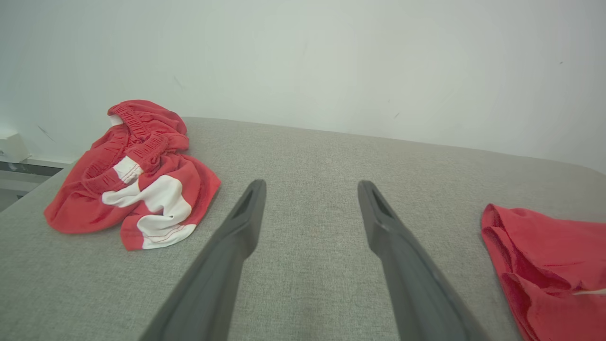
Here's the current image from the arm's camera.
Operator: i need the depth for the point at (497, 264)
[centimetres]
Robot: Estimated at 21.2cm.
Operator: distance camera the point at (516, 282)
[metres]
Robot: That's 0.186m.
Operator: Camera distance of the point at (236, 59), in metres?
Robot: Estimated at 0.553m.
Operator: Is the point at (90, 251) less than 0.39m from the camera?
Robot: yep
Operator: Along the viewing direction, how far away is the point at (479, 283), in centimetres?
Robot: Roughly 20.0cm from the viewpoint.
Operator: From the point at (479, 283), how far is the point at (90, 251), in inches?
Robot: 13.6in
